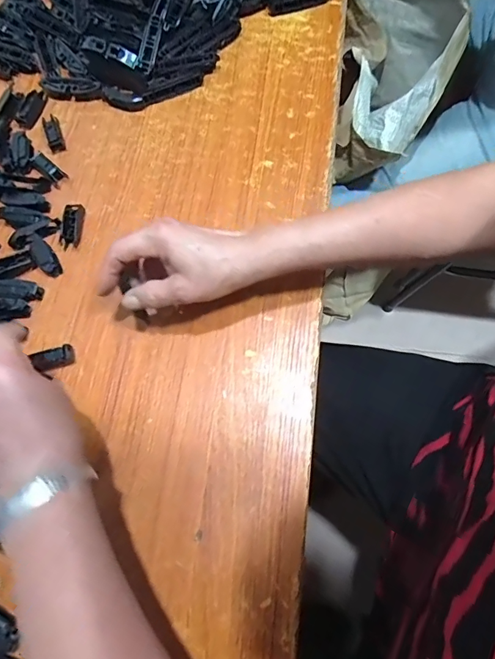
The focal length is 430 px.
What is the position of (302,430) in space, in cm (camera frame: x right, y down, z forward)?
(4.9, 8.9, 38.2)

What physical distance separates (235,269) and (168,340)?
0.111m

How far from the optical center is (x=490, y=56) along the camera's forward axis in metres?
0.592

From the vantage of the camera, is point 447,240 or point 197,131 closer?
point 447,240

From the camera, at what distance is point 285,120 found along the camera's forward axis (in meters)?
0.479

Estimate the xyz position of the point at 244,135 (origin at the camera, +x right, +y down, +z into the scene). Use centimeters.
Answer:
(-0.3, -22.1, 47.9)

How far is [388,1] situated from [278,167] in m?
0.427

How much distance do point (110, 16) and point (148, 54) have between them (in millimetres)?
84

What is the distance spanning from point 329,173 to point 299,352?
0.661ft

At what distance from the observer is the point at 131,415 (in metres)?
0.396

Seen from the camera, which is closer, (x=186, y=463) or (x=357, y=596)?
(x=186, y=463)

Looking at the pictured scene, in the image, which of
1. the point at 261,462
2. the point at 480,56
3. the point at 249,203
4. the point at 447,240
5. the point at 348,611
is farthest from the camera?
the point at 348,611

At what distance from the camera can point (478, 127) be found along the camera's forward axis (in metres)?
0.563

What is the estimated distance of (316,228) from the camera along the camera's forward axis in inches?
13.66

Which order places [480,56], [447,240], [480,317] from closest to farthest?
[447,240], [480,56], [480,317]

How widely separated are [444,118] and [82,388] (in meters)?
0.623

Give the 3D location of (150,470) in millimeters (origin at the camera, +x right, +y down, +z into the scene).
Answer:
(-83, 120, 377)

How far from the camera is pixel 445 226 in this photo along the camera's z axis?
324 millimetres

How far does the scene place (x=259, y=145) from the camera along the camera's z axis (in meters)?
0.473

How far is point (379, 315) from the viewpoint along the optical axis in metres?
1.007

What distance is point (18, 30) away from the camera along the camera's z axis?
1.734ft

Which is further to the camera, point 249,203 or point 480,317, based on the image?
point 480,317

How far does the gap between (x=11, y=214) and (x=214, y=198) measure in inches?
8.43
